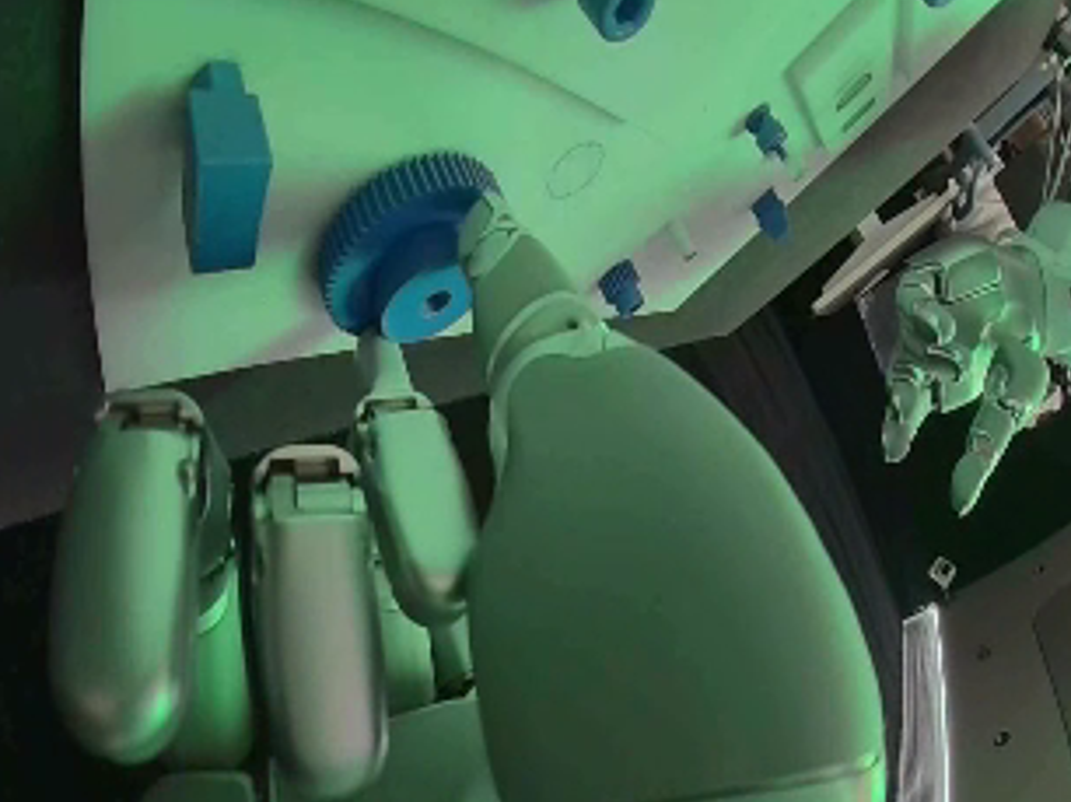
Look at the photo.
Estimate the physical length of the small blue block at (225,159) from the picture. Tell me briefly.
The longest visible dimension of the small blue block at (225,159) is 3.0cm.
